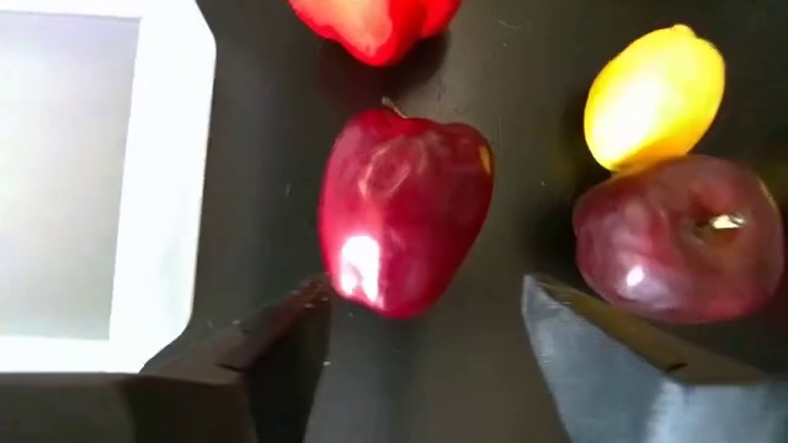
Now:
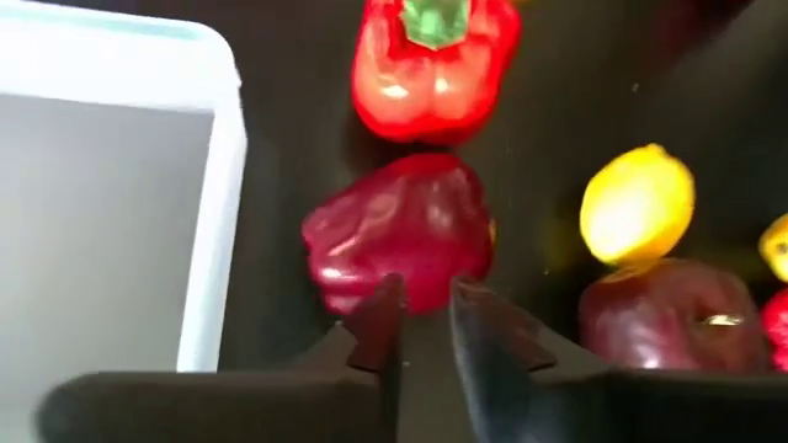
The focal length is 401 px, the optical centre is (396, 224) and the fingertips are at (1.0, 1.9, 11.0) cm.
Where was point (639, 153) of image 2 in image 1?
[656, 35]
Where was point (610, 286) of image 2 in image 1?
[600, 190]
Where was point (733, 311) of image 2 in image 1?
[737, 211]
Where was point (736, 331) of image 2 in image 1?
[746, 236]
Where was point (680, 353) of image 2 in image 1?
[667, 261]
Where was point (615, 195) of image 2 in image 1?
[622, 87]
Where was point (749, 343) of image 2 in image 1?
[757, 249]
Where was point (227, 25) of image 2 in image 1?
out of view
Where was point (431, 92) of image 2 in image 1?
out of view
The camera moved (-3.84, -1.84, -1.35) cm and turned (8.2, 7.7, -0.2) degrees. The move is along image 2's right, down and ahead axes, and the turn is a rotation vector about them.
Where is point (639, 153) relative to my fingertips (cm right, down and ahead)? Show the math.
Match in image 1: (656, 35)
Lens distortion: small
With the camera's turn undone = (656, 35) rotated by (-8.2, -7.7, 0.2) degrees = (575, 112)
Disparity in x = 575 - 639 = -64 px
Pixels from centre = 575 - 396 = 179 px
Depth = (focal length · move right - pixels from centre · move ahead) / disparity = (401 · (-3.84) - 179 · (-1.35)) / (-64) = (-1539.84 - (-241.65)) / (-64) = -1298.19 / (-64) = 20.3 cm
Right of the camera ≈ 12.5 cm
Down from the camera ≈ -3.7 cm
From the fingertips = (right, down, depth) - fingertips = (12.5, -3.7, 20.3) - (1.0, 1.9, 11.0) = (11.5, -5.6, 9.3) cm
Would the fingertips close on that exact spot? no
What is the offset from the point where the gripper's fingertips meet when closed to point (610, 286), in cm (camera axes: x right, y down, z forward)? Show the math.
Match in image 1: (600, 190)
Lens distortion: small
With the camera's turn undone = (600, 190) rotated by (-8.2, -7.7, 0.2) degrees = (536, 248)
Disparity in x = 536 - 610 = -74 px
Pixels from centre = 536 - 396 = 140 px
Depth = (focal length · move right - pixels from centre · move ahead) / disparity = (401 · (-3.84) - 140 · (-1.35)) / (-74) = (-1539.84 - (-189)) / (-74) = -1350.84 / (-74) = 18.3 cm
Right of the camera = (x - centre x) · depth / focal length = (610 - 396) · 18.3 / 401 = 9.8 cm
Down from the camera = (y - centre y) · depth / focal length = (286 - 224) · 18.3 / 401 = 2.8 cm
From the fingertips = (right, down, depth) - fingertips = (9.8, 2.8, 18.3) - (1.0, 1.9, 11.0) = (8.8, 0.9, 7.3) cm
Would the fingertips close on that exact spot? no
